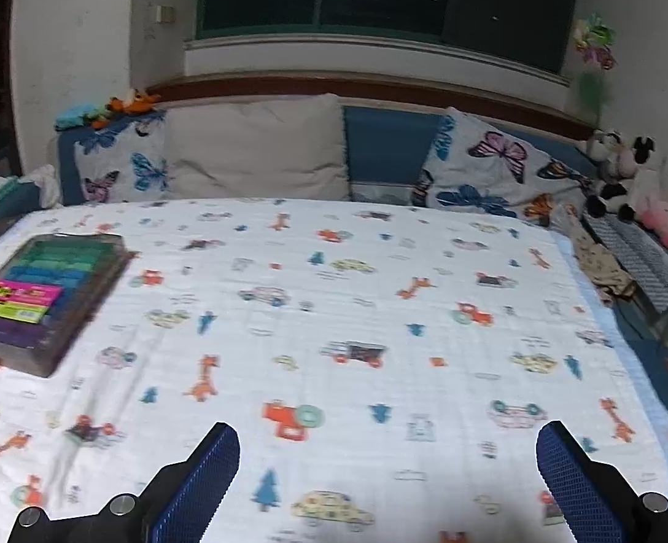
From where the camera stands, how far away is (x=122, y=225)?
535mm

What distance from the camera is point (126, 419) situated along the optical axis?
0.845ft

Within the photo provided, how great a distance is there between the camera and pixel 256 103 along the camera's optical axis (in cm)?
113.1

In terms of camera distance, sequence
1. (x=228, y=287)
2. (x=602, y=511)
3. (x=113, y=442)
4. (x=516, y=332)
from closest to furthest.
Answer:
(x=602, y=511) → (x=113, y=442) → (x=516, y=332) → (x=228, y=287)

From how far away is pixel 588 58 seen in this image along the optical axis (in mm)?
1064

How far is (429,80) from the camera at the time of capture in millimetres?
1667

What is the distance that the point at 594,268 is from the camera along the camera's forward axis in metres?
0.949

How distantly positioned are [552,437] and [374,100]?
1516mm

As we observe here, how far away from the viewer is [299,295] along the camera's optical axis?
39.4 cm

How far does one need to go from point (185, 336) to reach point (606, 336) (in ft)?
1.498

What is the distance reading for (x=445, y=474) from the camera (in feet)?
0.746

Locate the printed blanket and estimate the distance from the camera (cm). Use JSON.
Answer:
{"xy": [325, 333], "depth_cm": 34.9}

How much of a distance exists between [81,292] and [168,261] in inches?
4.87

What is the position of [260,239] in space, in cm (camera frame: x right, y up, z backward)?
(-9.7, 4.3, -49.4)

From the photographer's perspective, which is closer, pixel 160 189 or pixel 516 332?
pixel 516 332

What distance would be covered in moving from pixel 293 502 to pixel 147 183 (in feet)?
4.030

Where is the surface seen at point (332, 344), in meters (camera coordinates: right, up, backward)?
(-0.002, -0.065, -0.335)

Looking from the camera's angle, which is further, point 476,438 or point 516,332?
point 516,332
